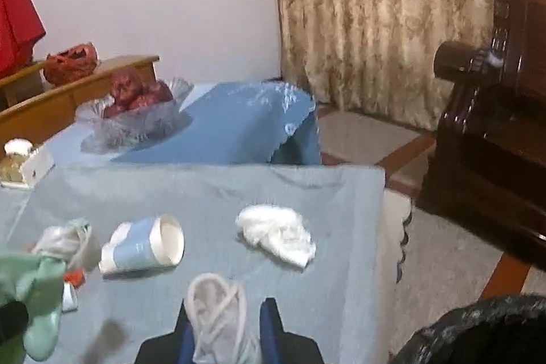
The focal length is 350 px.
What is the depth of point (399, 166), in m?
1.47
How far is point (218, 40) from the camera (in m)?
2.01
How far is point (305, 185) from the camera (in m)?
0.43
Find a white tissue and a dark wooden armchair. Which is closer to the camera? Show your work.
White tissue: at (273, 228), depth ≈ 34.7 cm
Dark wooden armchair: at (514, 102), depth ≈ 105.9 cm
Comparison: 34.7 < 105.9
Closer to the camera: white tissue
